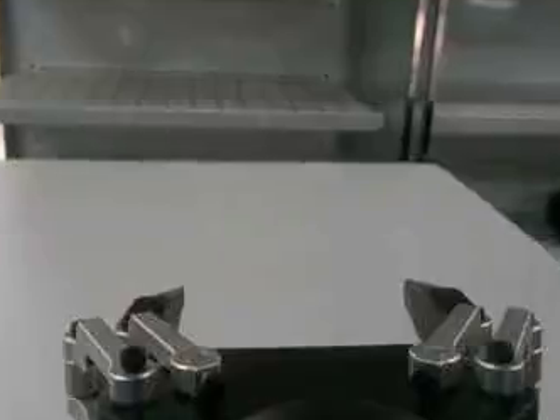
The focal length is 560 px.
### Is the point at column 296, row 83 nearer the camera than the point at column 365, row 250 is?
Nope

### What is the distance between the point at column 296, row 83 and the point at column 424, row 49, measured point to point, in metres? Reply in plain English.
Straight-line distance, the point at column 296, row 83 to the point at column 424, row 49: 0.46 m.

### Which has the lower depth value, the point at column 469, row 269 or the point at column 388, row 127? Answer in a sentence.
Of the point at column 469, row 269 and the point at column 388, row 127, the one in front from the camera's view is the point at column 469, row 269.

